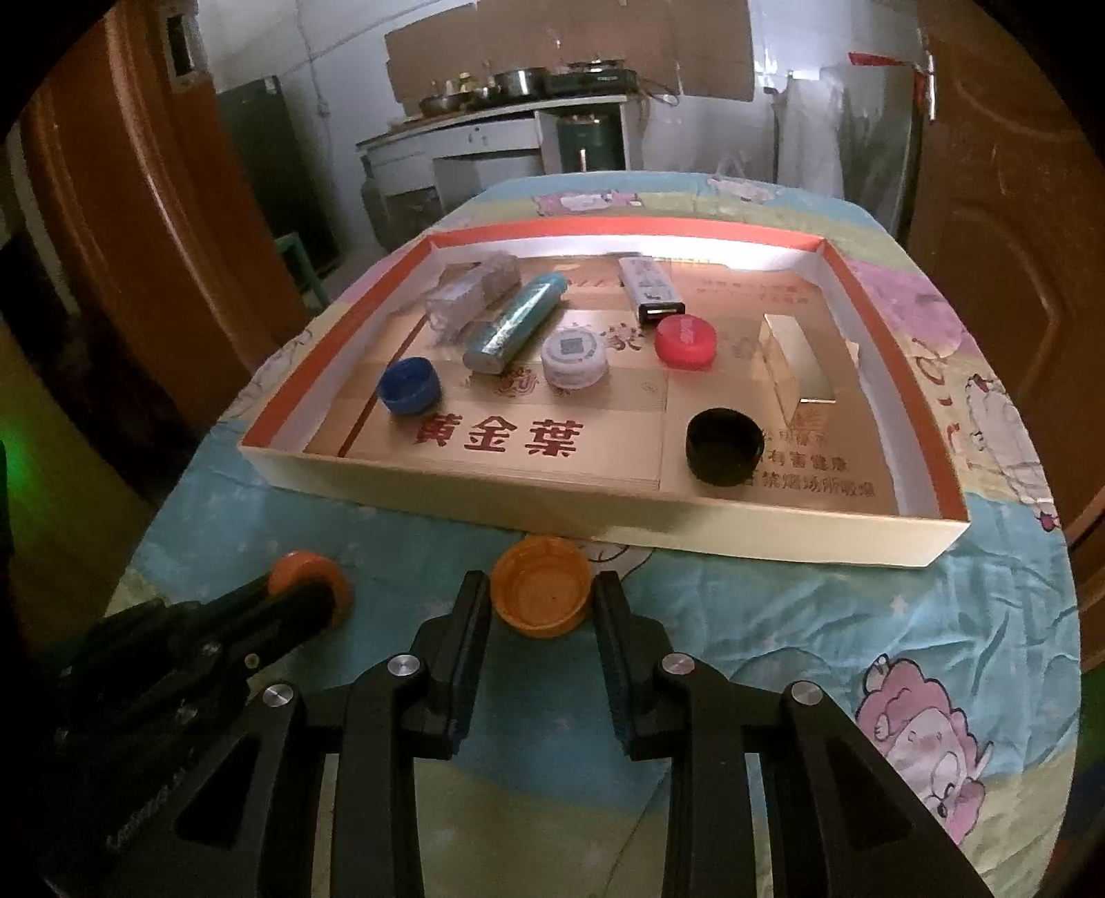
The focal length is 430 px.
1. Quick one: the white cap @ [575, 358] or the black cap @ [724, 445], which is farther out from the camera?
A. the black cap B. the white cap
B.
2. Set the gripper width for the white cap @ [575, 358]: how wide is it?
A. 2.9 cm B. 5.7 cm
A.
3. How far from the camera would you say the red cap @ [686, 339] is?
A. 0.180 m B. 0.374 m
A.
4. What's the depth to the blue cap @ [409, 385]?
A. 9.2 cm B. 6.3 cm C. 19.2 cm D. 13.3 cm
C.
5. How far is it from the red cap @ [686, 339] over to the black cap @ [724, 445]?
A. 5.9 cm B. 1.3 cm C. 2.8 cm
A.
